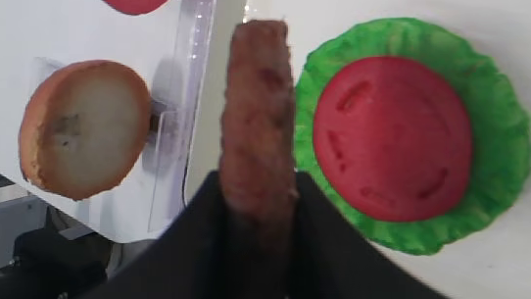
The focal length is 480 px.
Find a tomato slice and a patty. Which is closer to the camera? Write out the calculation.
Tomato slice: pixel (393, 137), depth ≈ 23.8 cm
Patty: pixel (257, 101), depth ≈ 10.2 cm
Compare the depths: 10.2 < 23.8
Closer to the camera: patty
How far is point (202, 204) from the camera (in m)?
0.098
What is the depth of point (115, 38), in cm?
38.0
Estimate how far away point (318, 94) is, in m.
0.263
